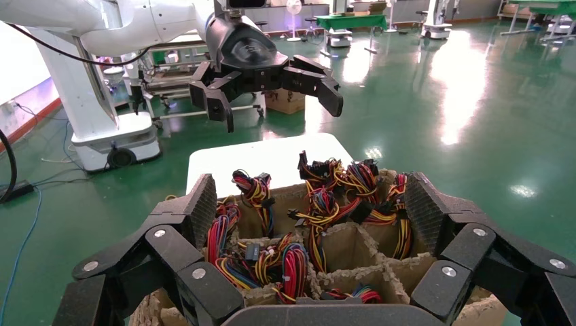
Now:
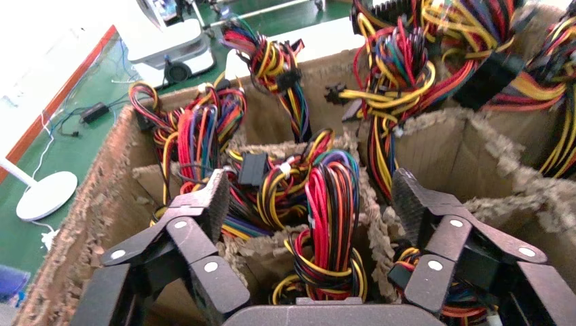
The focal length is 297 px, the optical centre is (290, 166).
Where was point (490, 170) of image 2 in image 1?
[367, 254]
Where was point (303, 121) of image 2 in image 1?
[270, 224]
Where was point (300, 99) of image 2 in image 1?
[269, 212]
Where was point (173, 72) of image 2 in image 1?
[117, 157]
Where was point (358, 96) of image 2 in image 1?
[305, 217]
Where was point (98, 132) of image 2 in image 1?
[12, 211]
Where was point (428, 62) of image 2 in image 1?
[335, 202]
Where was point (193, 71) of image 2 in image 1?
[137, 158]
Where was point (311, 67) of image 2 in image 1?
[276, 193]
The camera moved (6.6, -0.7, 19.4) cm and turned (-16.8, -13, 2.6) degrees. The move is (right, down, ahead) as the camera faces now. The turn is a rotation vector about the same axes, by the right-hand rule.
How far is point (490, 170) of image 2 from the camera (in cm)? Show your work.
Match in image 1: (367, 254)
Lens distortion: small
Without the rotation = (367, 254) rotated by (16.8, 13, -2.6) degrees = (442, 163)
Parallax in x = 442 - 490 = -48 px
Pixels from centre = 442 - 290 = 152 px
Depth = (focal length * move right - pixels from centre * move ahead) / parallax = (297 * 6.6 - 152 * 19.4) / (-48) = (1960.2 - 2948.8) / (-48) = -988.6 / (-48) = 20.6 cm
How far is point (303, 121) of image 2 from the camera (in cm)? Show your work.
Match in image 1: (270, 224)
Lens distortion: small
Without the rotation = (270, 224) rotated by (16.8, 13, -2.6) degrees = (339, 135)
Parallax in x = 339 - 303 = 36 px
Pixels from centre = 339 - 290 = 49 px
Depth = (focal length * move right - pixels from centre * move ahead) / parallax = (297 * 6.6 - 49 * 19.4) / 36 = (1960.2 - 950.6) / 36 = 1009.6 / 36 = 28.0 cm
